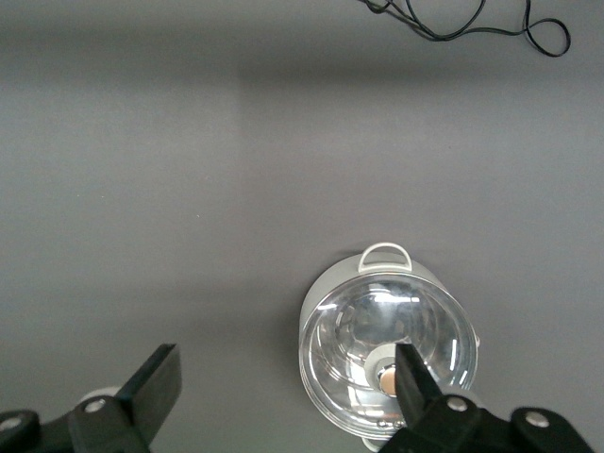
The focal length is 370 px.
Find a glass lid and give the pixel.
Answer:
(389, 344)

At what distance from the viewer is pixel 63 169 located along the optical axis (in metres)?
0.605

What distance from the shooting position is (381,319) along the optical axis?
1.968ft

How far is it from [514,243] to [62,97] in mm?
780

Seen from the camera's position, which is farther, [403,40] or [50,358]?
[50,358]

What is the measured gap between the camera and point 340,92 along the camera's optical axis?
22.73 inches

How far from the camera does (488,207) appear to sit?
594 millimetres

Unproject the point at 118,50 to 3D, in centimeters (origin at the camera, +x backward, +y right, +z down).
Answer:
(-57.8, -29.7, -28.4)

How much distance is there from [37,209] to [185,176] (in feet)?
0.866

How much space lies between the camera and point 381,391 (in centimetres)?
44.7

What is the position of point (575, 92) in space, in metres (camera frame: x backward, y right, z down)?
(-0.568, 0.425, -0.213)

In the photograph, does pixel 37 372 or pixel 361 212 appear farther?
pixel 37 372

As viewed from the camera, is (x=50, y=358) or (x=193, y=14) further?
(x=50, y=358)

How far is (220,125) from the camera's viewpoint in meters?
0.589

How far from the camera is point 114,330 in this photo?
63.8cm

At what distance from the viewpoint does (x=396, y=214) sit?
23.60 inches

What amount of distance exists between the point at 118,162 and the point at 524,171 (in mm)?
663

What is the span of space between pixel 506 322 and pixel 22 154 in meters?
0.863
